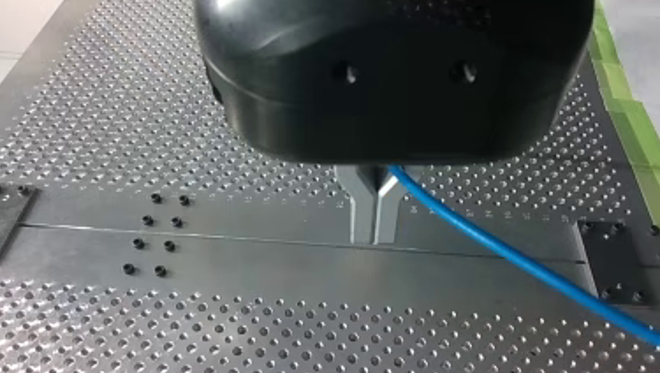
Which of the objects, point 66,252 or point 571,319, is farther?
point 66,252

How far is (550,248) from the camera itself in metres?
0.542

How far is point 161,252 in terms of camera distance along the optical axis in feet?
1.743

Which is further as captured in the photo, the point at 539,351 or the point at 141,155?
the point at 141,155

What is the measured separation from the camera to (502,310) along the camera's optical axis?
1.618ft

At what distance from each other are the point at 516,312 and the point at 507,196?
145mm

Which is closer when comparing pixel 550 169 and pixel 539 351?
pixel 539 351

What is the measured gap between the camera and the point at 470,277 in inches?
20.37

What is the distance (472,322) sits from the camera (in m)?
0.484

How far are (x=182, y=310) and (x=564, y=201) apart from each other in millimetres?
415

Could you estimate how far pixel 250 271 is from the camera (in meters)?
0.518

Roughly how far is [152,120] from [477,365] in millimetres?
467

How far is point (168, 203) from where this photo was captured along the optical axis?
574 mm

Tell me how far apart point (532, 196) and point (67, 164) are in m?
0.522

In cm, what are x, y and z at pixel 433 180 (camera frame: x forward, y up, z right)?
(60.2, 0.7, 11.7)

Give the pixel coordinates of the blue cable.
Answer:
(520,257)

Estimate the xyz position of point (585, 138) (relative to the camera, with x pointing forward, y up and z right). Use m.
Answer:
(0.653, 0.059, 0.311)

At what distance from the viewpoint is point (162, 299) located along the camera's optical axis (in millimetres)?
495
